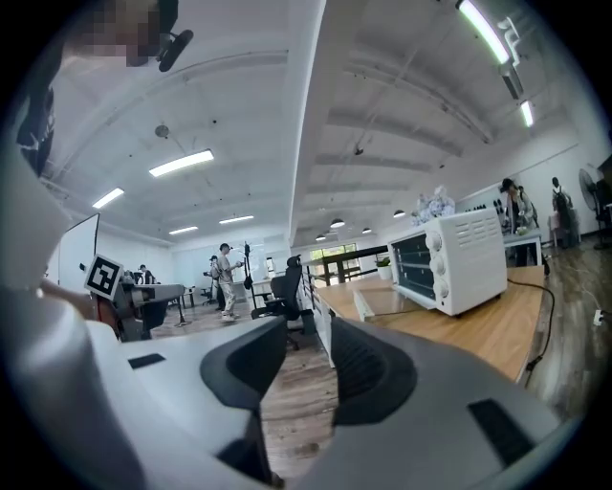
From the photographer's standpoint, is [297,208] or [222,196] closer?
[297,208]

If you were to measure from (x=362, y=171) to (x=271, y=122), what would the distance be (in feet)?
11.624

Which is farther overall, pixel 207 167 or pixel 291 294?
pixel 207 167

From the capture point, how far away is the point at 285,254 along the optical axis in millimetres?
6039

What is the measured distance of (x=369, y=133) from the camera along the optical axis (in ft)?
9.106

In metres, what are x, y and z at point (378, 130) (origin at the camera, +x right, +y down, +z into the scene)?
(1.543, -2.611, 2.537)

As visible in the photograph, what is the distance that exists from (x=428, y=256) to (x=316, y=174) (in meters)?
4.680

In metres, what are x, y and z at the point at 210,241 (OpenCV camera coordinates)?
(-4.058, -0.217, 5.271)

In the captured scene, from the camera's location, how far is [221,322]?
2.809 metres

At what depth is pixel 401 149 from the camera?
3523 mm

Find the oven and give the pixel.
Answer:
(449, 261)

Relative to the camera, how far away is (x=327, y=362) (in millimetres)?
1170

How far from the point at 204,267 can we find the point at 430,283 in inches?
261.75

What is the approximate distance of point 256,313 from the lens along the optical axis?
1.697 m

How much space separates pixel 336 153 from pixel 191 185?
422.2 centimetres

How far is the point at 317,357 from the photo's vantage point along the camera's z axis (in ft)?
4.167

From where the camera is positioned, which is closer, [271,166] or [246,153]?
[246,153]

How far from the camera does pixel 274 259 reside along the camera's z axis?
5.912 meters
